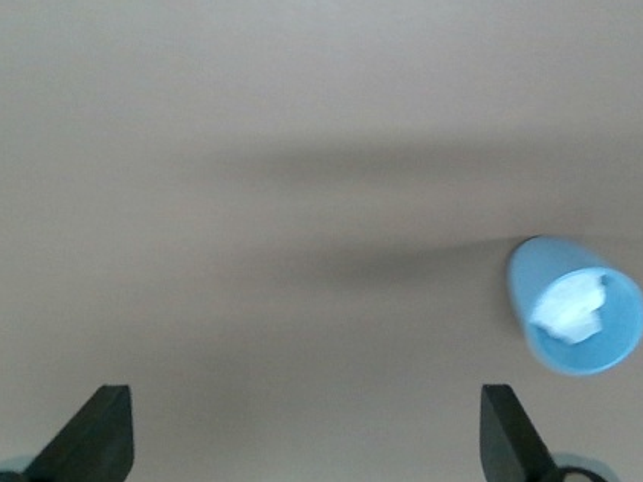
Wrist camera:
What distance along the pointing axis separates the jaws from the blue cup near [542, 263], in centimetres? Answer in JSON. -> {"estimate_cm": 27.5}
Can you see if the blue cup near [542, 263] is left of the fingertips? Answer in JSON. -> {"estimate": false}
